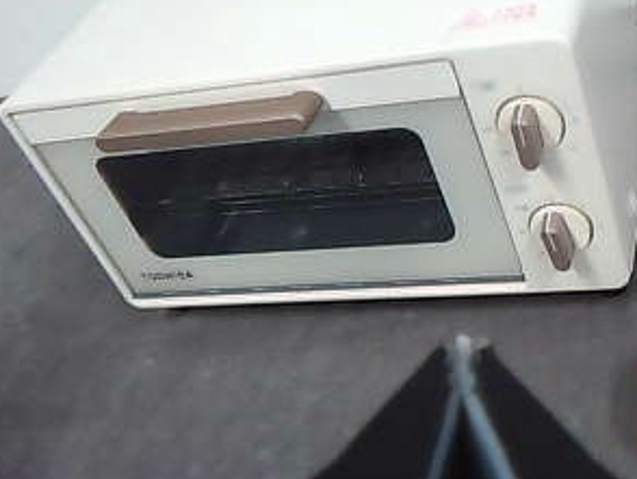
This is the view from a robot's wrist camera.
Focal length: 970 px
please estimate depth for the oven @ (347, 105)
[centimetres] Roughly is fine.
53 cm

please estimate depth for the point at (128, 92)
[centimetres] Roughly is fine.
58 cm

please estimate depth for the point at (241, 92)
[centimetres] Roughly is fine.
55 cm

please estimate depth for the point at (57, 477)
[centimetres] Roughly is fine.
66 cm

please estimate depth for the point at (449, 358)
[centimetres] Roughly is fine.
12 cm

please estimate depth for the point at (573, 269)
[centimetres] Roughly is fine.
56 cm

